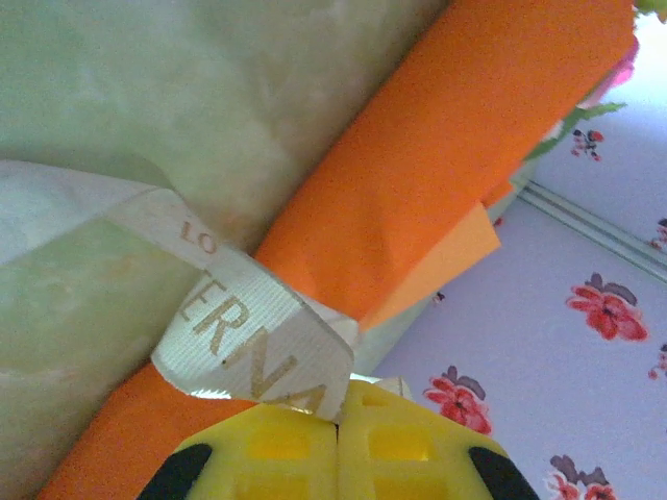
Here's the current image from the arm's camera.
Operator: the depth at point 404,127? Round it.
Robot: Close to 18 cm.
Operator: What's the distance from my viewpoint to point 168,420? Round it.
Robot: Close to 18 cm.
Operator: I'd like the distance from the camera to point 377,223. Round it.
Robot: About 19 cm from the camera.
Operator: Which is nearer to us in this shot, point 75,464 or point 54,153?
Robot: Point 54,153 is nearer the lens.
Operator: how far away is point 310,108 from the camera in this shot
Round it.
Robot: Its depth is about 19 cm.
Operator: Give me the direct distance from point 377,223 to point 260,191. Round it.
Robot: The distance is about 6 cm.
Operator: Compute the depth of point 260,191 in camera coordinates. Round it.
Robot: Roughly 20 cm from the viewpoint.
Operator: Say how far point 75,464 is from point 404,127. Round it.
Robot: It's about 21 cm.
